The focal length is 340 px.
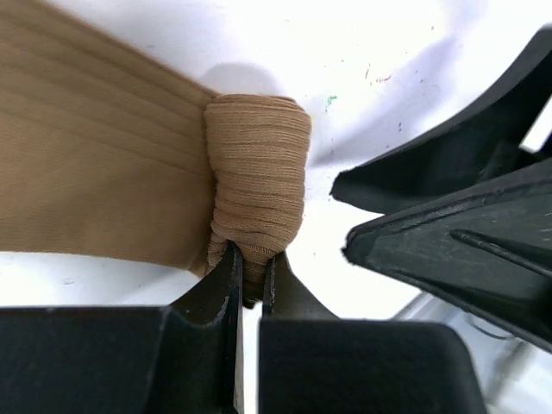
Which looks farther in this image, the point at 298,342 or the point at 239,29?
the point at 239,29

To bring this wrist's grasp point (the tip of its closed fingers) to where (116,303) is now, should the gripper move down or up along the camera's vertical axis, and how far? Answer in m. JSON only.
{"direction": "down", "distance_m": 0.024}

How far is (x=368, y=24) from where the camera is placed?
181 millimetres

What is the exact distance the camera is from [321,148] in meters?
0.191

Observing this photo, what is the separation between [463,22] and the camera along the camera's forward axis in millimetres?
230

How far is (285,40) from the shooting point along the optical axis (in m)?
0.155

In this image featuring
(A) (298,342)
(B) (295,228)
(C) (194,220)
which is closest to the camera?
(A) (298,342)

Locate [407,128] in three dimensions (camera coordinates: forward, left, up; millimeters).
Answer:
(232, -92, 56)

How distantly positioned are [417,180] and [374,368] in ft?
0.482

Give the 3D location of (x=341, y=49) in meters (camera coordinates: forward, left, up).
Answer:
(0.176, -0.035, 0.084)

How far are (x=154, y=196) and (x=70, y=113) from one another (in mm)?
44

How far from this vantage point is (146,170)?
138mm

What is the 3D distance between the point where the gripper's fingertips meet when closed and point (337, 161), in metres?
0.083

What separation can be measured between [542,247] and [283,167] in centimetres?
9.2

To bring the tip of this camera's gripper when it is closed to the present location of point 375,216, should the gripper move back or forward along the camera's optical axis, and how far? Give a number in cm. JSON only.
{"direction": "forward", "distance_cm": 9.3}

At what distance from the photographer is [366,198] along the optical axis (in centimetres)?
16.9

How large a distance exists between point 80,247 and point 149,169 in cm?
4.1

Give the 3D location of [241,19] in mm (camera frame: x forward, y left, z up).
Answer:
(140, 14, 79)

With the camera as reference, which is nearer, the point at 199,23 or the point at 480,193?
the point at 480,193

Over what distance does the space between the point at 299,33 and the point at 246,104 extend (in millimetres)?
56

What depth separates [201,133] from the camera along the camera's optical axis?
0.480ft

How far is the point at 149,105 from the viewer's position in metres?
0.130

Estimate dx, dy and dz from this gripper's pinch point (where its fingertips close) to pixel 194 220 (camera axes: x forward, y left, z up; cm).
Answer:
(0.9, 3.2, 1.2)

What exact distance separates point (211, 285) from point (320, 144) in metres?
0.120

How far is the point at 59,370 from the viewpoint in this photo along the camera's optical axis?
0.031 metres

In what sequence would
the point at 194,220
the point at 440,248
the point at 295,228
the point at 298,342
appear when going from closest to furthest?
1. the point at 298,342
2. the point at 440,248
3. the point at 295,228
4. the point at 194,220

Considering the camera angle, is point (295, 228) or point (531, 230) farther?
point (295, 228)
